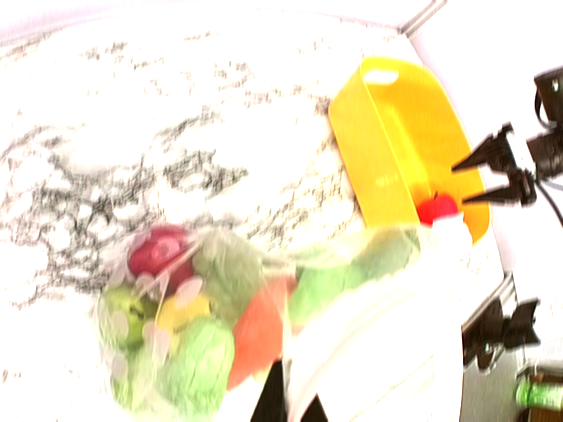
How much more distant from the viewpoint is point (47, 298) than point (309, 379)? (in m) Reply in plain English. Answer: Close to 0.174 m.
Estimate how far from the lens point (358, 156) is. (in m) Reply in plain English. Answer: Around 0.407 m.
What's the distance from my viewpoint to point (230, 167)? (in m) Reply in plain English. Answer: 0.379 m.
